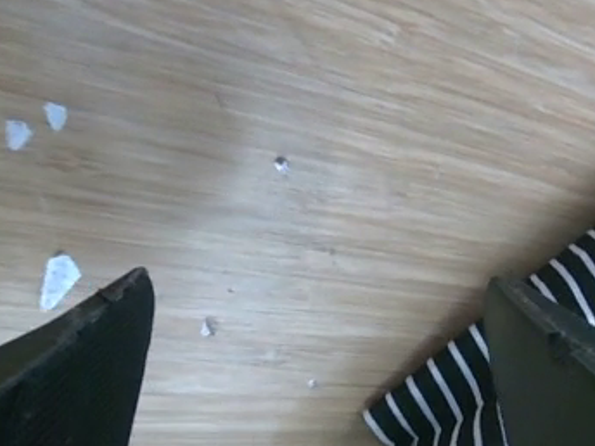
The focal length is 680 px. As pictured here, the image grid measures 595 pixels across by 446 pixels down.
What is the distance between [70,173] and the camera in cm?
18.3

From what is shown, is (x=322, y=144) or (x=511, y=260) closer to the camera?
(x=322, y=144)

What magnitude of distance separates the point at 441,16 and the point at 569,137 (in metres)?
0.08

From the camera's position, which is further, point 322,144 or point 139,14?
point 322,144

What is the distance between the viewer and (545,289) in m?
0.25

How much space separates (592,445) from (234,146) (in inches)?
5.33

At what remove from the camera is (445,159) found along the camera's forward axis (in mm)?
232

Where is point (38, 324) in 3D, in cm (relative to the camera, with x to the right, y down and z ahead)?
(-7.0, 2.7, 19.0)

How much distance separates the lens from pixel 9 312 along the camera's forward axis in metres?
0.19

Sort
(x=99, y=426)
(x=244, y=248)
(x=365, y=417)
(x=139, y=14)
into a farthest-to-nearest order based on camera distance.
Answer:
(x=365, y=417)
(x=244, y=248)
(x=139, y=14)
(x=99, y=426)

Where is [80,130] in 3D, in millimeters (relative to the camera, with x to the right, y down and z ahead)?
(-57, -24, 181)

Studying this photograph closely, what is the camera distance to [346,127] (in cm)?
21.3

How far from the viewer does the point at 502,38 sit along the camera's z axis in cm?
22.9

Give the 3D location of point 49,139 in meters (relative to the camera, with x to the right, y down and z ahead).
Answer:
(-0.064, -0.022, 0.179)

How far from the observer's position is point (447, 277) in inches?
9.68

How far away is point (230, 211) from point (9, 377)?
0.12m

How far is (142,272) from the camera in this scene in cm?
14.8

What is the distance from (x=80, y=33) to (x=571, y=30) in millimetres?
171

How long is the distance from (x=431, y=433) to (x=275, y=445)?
55 millimetres

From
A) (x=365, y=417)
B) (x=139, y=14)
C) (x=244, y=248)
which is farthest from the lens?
(x=365, y=417)

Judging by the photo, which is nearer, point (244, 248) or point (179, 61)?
point (179, 61)

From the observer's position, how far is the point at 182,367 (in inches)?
8.33

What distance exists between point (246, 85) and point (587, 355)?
0.13 metres
